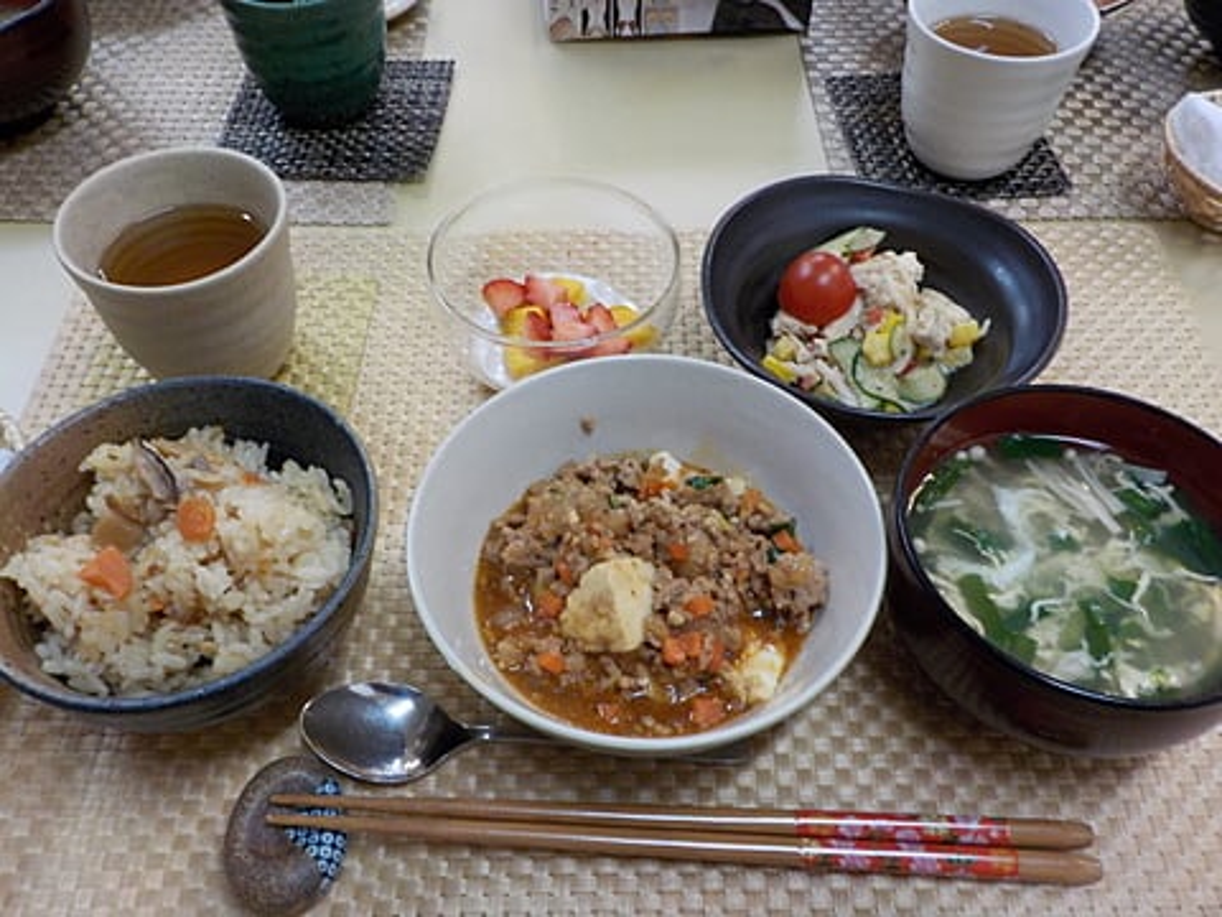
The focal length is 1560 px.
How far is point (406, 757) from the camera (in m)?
0.439
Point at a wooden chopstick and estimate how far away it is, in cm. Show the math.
Location: (719, 834)
Edge pixels: (276, 811), (1101, 872)
Size in the image = sqrt((1101 - 276)^2 + (872 - 811)^2) = 827 px
True size ≈ 22.5 cm
Distance from the camera = focal length * true size / size in the image = 1560 * 22.5 / 827 = 42.4 cm
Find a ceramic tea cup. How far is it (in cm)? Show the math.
Location: (184, 261)
Edge pixels: (92, 174), (286, 355)
Size in the image = sqrt((286 - 92)^2 + (355 - 174)^2) = 265 px
True size ≈ 8.8 cm
Distance from the camera = focal length * true size / size in the image = 1560 * 8.8 / 265 = 51.8 cm
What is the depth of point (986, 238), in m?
0.543
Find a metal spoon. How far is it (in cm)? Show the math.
Location: (411, 734)
Edge pixels: (299, 724), (747, 755)
Size in the image = sqrt((747 - 299)^2 + (755 - 724)^2) = 449 px
True size ≈ 12.7 cm
Distance from the camera = focal length * true size / size in the image = 1560 * 12.7 / 449 = 44.1 cm
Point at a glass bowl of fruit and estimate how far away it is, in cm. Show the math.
Location: (553, 276)
Edge pixels: (431, 289), (678, 263)
Size in the image = sqrt((678 - 431)^2 + (289 - 263)^2) = 248 px
True size ≈ 9.2 cm
Distance from the camera = focal length * true size / size in the image = 1560 * 9.2 / 248 = 57.9 cm
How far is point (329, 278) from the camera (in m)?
0.582
